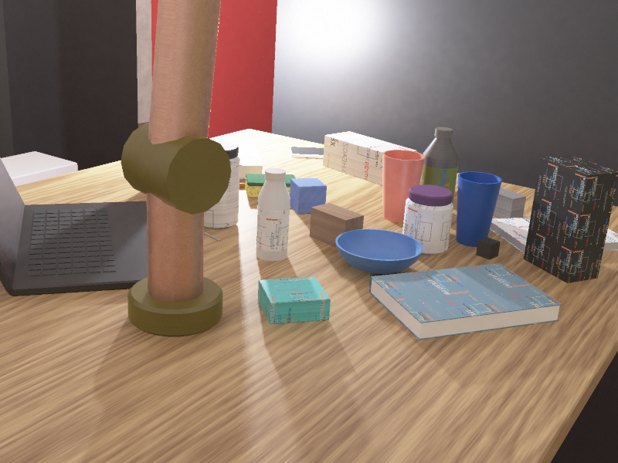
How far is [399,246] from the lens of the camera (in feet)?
3.801

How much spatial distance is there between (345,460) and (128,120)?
340.0cm

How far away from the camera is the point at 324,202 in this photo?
4.380 feet

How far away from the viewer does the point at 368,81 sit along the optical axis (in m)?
1.839

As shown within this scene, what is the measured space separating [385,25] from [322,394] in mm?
1187

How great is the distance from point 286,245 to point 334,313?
0.191 metres

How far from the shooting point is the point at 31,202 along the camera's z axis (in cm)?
130.3

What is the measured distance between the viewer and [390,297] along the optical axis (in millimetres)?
984

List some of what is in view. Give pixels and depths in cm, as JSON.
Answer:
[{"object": "block", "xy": [333, 222], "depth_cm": 118.3}]

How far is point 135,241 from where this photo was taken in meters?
1.133

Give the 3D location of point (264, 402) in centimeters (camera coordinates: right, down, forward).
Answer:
(-4.5, 17.2, 77.3)

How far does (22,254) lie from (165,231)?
0.999 ft

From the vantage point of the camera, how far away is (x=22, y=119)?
333.9 cm

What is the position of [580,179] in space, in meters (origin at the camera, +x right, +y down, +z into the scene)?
(0.375, -0.072, 1.066)

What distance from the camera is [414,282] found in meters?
1.022

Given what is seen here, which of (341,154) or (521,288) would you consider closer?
(521,288)

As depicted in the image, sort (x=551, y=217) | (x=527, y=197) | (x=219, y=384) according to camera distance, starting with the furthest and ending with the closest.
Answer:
(x=527, y=197), (x=551, y=217), (x=219, y=384)

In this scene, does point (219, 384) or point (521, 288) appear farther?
point (521, 288)
